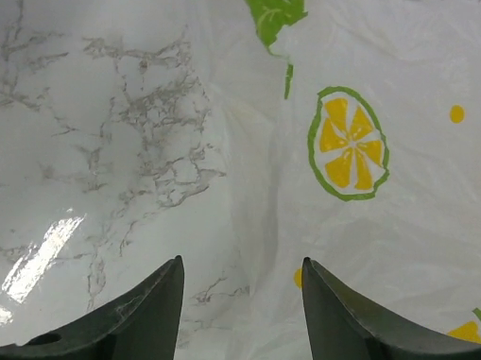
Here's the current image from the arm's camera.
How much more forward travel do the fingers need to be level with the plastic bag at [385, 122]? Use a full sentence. The forward offset of the plastic bag from the gripper's fingertips along the approach axis is 5.4 in.
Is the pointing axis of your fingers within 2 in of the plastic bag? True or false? False
